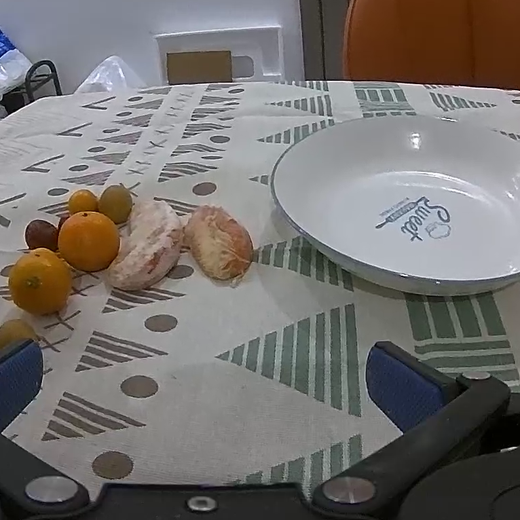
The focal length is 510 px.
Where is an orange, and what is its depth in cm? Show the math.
Location: (87, 237)
Edges: (59, 241), (119, 241)
Apparent size = 119 - 59 = 60 px
Actual size ~ 4.0 cm
Distance = focal length * actual size / apparent size = 510 * 4.0 / 60 = 34.0 cm
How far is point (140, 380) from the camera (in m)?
0.248
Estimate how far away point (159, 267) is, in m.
0.310
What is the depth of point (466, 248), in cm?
28.9
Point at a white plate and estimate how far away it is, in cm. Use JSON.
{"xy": [419, 204], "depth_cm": 33.6}
